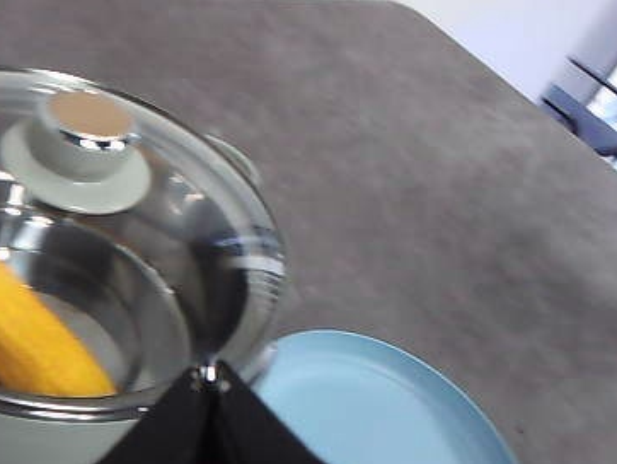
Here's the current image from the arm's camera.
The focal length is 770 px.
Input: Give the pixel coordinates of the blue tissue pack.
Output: can't see any blue tissue pack
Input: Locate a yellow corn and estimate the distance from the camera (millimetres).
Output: 19,328, 375 millimeters
